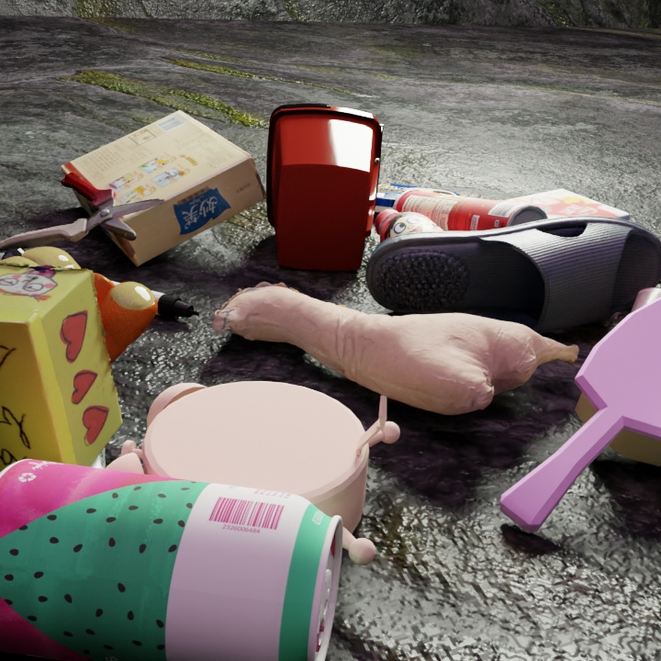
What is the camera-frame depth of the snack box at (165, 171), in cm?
90.1
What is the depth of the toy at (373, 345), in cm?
67.4
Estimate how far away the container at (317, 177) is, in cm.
89.0
